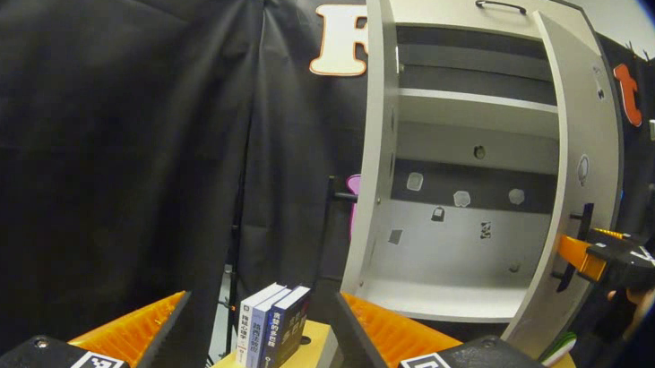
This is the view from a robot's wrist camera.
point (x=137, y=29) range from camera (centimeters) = 38.7
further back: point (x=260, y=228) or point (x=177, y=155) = point (x=260, y=228)
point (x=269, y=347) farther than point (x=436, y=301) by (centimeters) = 8.8
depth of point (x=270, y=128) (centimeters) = 81.9
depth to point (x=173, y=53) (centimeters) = 49.2
